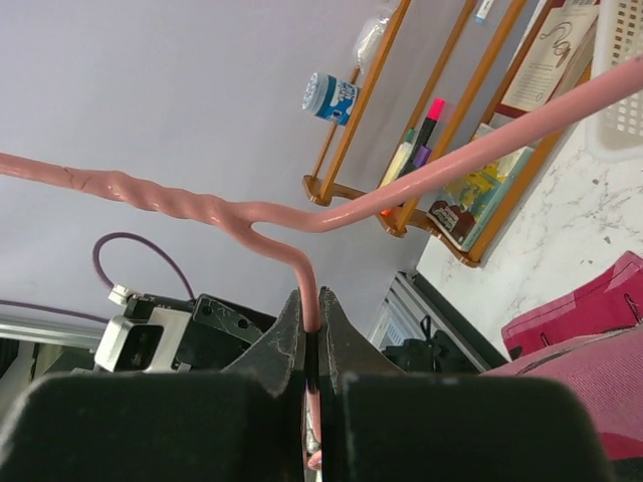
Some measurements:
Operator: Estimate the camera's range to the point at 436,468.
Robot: Roughly 29 mm.
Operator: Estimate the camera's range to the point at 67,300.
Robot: Roughly 786 mm.
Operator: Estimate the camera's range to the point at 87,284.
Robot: Roughly 783 mm.
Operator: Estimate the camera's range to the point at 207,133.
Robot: Roughly 715 mm.
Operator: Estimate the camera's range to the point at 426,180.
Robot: Roughly 92 mm.
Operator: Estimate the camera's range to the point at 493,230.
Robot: Roughly 654 mm.
